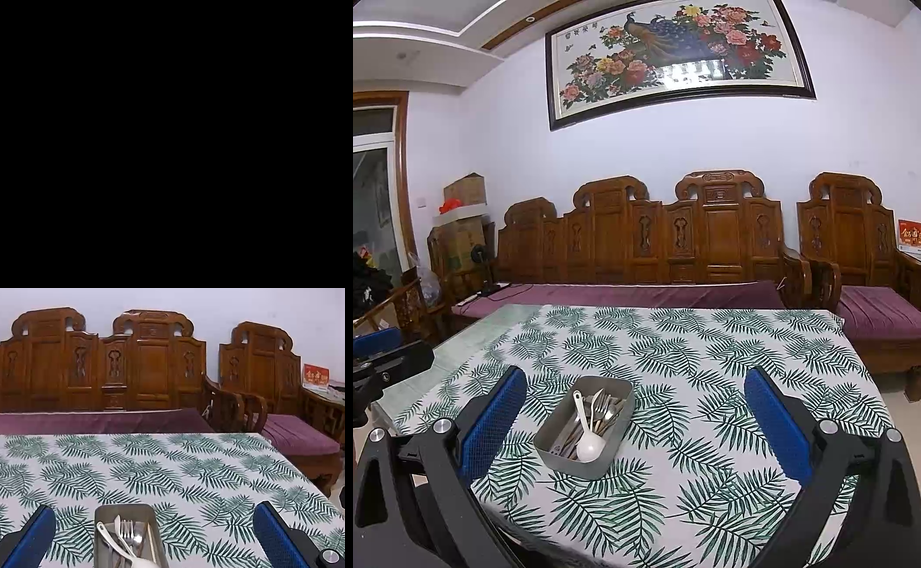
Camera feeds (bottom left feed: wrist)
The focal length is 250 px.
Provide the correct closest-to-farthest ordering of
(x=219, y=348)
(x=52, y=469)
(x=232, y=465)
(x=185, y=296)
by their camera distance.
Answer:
(x=52, y=469) → (x=232, y=465) → (x=185, y=296) → (x=219, y=348)

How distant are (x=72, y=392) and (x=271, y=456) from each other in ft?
4.022

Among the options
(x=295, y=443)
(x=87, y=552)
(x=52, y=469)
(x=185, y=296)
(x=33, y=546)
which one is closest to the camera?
(x=33, y=546)

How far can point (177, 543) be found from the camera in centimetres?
47.1

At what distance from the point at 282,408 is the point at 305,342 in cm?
61.7

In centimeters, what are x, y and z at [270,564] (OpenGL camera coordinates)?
(20.5, -27.6, -42.1)

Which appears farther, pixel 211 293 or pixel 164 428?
pixel 211 293

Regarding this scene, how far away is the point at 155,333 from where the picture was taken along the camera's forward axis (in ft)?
5.012

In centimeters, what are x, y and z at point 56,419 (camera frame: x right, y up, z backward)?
(-67.0, 5.3, -132.0)

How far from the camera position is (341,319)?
1718 millimetres

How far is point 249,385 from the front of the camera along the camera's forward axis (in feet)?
5.577

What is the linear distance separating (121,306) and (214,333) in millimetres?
656

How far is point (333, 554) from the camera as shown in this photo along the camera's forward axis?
0.069 metres

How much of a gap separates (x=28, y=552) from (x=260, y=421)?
1.168m

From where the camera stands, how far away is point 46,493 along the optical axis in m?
0.567

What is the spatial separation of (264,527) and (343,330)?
247.2 cm

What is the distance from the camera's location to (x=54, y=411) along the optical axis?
1469 millimetres

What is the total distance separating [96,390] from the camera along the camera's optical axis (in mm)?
1505

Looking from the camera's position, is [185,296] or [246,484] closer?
[246,484]

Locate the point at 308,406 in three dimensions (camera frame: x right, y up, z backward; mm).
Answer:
(1024, 168, -1644)

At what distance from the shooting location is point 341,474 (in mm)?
1583

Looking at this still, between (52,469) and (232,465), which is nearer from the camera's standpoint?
(52,469)

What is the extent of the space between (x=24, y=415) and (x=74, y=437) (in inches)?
28.45
